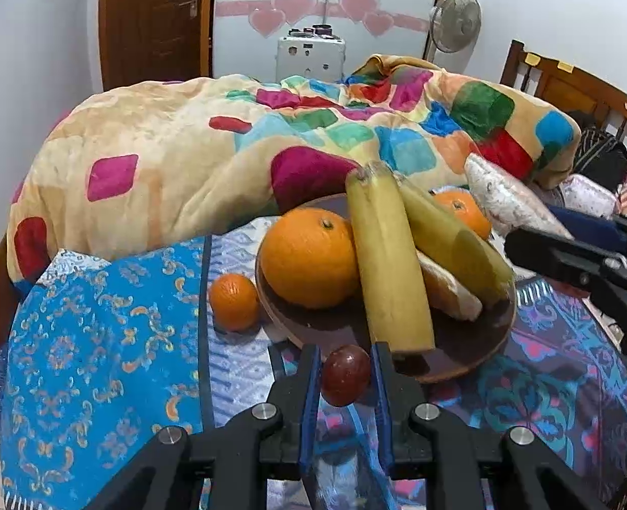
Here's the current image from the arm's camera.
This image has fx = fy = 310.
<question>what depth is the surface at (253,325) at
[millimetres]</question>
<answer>203 millimetres.</answer>
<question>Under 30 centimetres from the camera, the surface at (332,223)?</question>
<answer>Yes.</answer>
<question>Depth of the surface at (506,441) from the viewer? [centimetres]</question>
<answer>5.6 centimetres.</answer>
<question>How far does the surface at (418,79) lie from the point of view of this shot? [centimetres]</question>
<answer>73.2 centimetres.</answer>
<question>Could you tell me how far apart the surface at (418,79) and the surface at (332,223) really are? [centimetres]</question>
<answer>76.8 centimetres.</answer>
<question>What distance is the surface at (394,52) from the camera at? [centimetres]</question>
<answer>173.8 centimetres.</answer>
